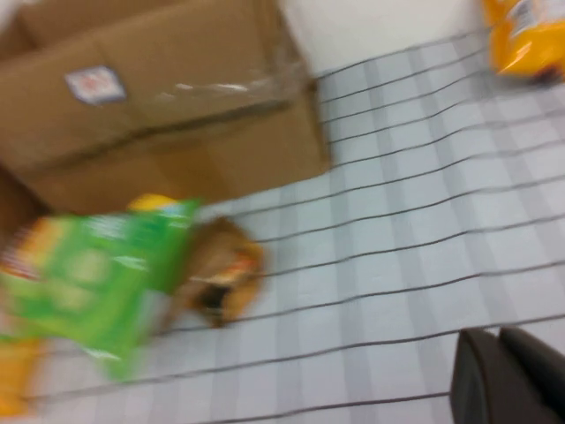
In this image, is the spot at column 525, row 127 over 900mm away from the camera? Reply YES or NO.
NO.
Looking from the camera, how much further away is the spot at column 49, row 211 than the spot at column 203, row 406? Use a full sentence.
Compared with the spot at column 203, row 406, the spot at column 49, row 211 is farther from the lens by 194mm.
Which is at less depth: the spot at column 179, row 155 or the spot at column 98, row 254? Use a full sentence.
Out of the spot at column 179, row 155 and the spot at column 98, row 254, closest to the camera is the spot at column 98, row 254.
what depth is the spot at column 404, row 246 at
Use a full sentence.
The photo places the spot at column 404, row 246 at a depth of 408mm.
Find out if the spot at column 538, row 134 is farther than 970mm from the camera
Reply YES or NO.
NO.
The spot at column 179, row 155 and the spot at column 538, row 134: distance? Use a full sentence.
The 3D distance between the spot at column 179, row 155 and the spot at column 538, row 134 comes to 306mm.
